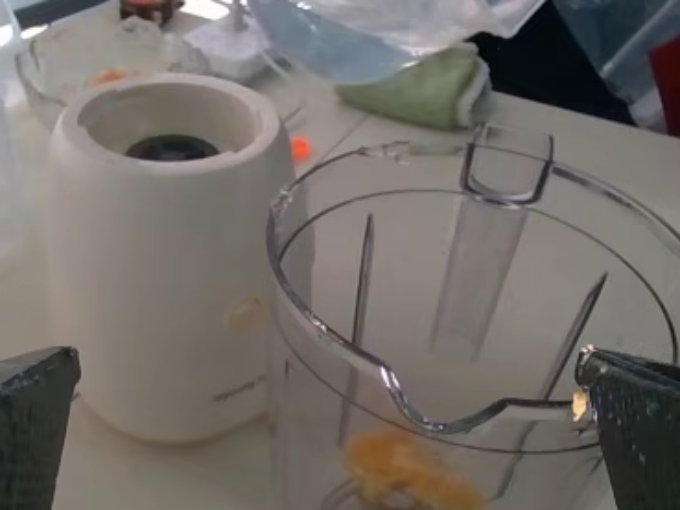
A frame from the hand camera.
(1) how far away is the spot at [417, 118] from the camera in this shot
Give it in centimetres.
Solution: approximately 70.1 centimetres
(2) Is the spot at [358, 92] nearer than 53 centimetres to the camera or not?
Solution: no
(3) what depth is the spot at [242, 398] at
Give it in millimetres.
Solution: approximately 358 millimetres
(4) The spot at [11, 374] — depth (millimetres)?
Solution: approximately 77 millimetres
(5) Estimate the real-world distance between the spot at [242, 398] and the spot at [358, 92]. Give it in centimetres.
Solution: approximately 42.6 centimetres
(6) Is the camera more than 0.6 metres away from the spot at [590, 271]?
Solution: no
